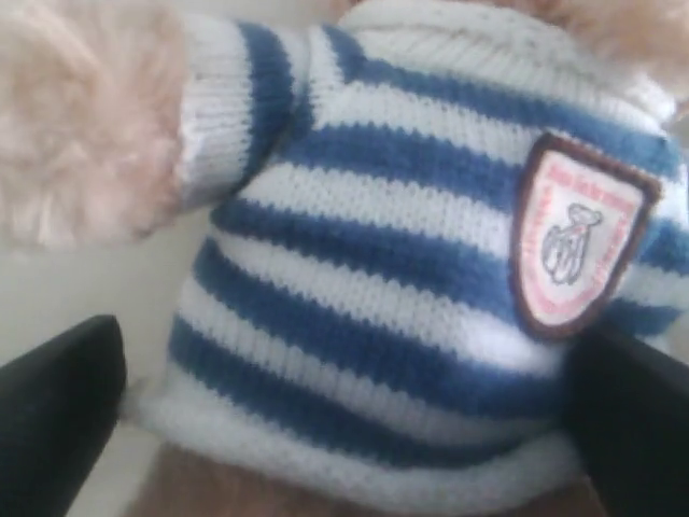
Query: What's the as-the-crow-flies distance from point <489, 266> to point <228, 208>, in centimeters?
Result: 4.3
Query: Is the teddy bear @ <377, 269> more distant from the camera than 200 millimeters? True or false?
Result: false
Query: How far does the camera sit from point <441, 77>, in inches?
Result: 3.4
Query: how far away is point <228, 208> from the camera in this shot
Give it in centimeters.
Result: 8.9
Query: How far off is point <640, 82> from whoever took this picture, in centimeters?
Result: 9.0
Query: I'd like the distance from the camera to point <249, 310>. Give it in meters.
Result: 0.088
